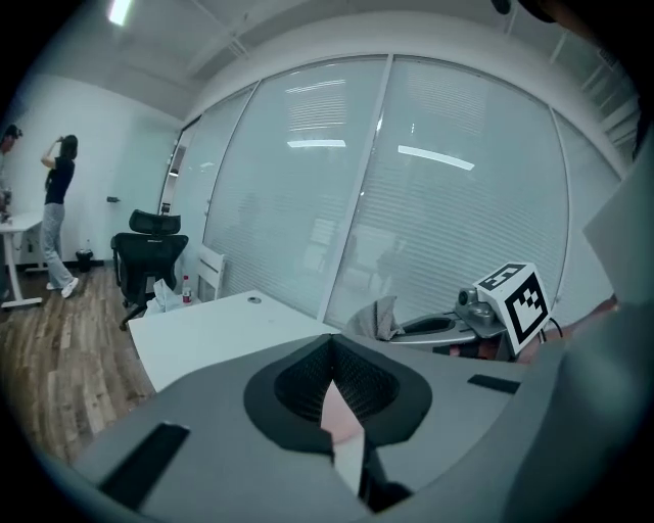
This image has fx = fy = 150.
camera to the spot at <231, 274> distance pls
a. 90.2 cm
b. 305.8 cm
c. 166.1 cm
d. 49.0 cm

a

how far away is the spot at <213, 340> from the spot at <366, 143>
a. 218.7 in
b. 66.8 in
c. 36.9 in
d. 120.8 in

c

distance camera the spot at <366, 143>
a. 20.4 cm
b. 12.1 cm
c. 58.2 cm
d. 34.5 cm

c

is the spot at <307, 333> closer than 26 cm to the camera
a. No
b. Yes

a

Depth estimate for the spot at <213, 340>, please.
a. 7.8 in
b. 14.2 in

b

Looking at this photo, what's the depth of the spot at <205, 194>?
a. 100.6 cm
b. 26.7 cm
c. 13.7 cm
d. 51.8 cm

a

